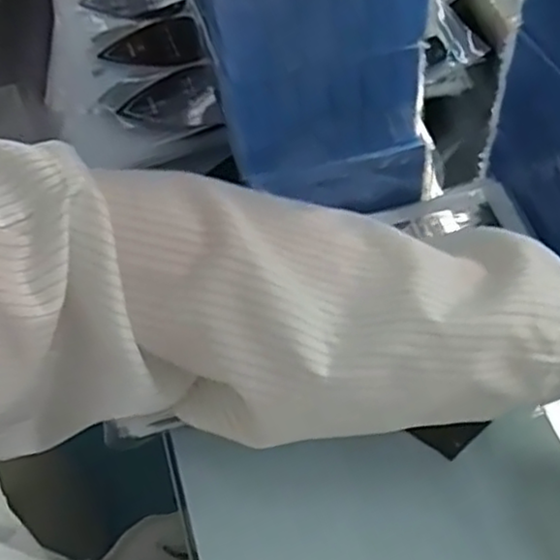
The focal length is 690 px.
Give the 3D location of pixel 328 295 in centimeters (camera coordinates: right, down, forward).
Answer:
(2.3, 0.7, 31.4)

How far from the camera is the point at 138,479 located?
0.527 metres

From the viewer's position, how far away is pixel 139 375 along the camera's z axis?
339mm

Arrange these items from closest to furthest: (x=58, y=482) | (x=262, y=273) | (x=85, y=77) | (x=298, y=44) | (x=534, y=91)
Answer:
1. (x=262, y=273)
2. (x=298, y=44)
3. (x=534, y=91)
4. (x=58, y=482)
5. (x=85, y=77)

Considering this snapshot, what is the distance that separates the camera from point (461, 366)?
282mm

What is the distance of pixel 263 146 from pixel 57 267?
16.6cm

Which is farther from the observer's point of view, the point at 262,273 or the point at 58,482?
the point at 58,482

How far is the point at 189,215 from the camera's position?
1.082 feet

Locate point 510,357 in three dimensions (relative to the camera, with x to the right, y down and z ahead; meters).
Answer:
(0.097, 0.032, 0.280)

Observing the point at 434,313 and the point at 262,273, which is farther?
the point at 262,273

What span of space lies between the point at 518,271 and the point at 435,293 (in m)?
0.038

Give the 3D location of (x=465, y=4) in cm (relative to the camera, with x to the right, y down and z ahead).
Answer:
(16.8, -24.8, 62.4)

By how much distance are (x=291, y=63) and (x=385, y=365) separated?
188mm

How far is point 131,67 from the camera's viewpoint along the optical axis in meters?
0.580

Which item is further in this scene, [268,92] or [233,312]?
[268,92]

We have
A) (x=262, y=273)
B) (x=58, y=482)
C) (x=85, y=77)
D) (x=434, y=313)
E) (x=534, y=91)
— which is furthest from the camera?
(x=85, y=77)

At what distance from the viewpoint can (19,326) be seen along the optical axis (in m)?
0.302

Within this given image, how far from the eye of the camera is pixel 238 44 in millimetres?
373

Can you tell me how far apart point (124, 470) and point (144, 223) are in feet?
0.855

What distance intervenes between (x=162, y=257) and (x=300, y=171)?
149 mm

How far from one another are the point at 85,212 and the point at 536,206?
31.2 cm

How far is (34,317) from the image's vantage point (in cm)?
30.4

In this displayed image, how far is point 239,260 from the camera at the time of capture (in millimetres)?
318
